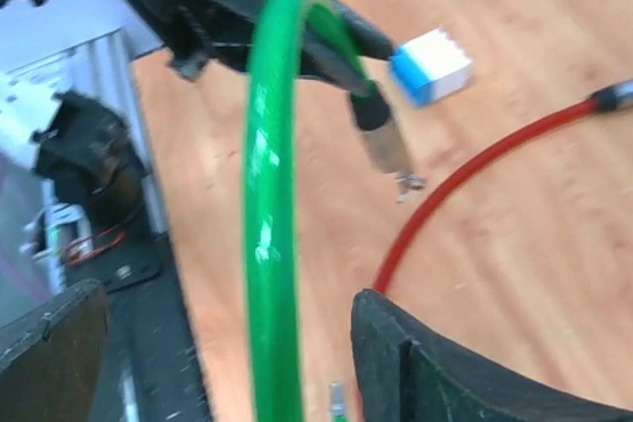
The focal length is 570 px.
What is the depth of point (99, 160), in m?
0.51
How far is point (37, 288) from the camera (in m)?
0.60
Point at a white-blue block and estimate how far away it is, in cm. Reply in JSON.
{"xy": [430, 64], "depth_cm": 59.1}
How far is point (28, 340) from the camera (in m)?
0.10
